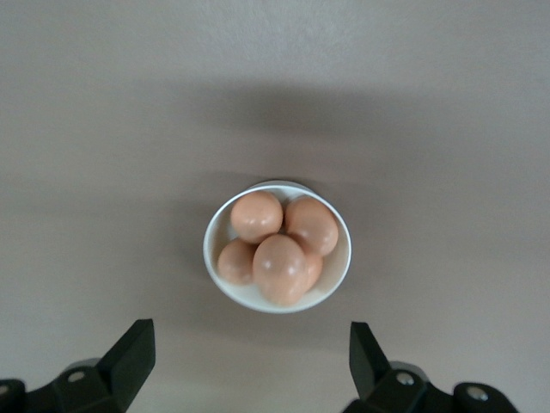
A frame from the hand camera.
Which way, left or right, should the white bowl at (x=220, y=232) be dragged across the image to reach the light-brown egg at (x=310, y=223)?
right

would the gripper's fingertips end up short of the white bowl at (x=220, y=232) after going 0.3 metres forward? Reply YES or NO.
NO

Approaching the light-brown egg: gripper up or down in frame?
up

